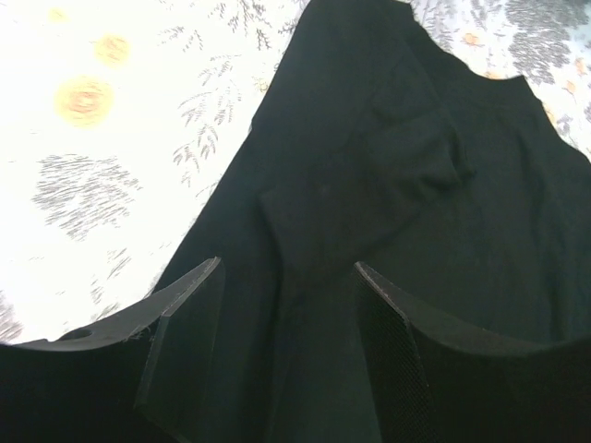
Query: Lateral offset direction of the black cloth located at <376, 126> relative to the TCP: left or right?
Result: right
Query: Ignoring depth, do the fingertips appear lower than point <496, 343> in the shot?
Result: no
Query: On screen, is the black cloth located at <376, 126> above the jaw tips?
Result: yes
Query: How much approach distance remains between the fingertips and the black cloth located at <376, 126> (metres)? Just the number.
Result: 0.156
